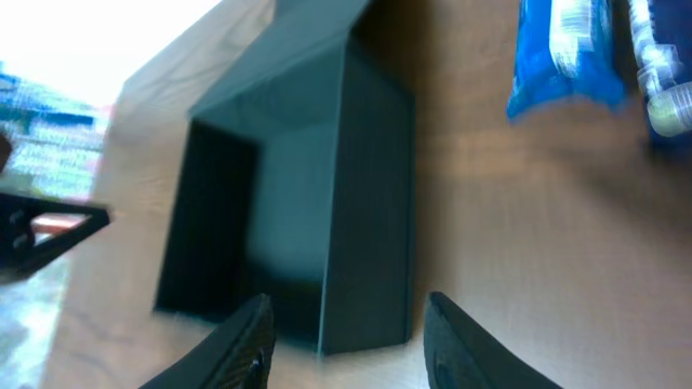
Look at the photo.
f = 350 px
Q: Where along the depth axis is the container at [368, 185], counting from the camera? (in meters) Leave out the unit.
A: 0.211
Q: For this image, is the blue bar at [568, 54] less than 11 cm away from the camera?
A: No.
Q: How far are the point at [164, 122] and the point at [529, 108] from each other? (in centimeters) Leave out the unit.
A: 58.0
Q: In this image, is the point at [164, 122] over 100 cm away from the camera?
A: No.
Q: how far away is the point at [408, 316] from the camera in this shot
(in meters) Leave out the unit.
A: 0.223
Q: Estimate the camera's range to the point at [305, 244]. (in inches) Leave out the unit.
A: 11.9
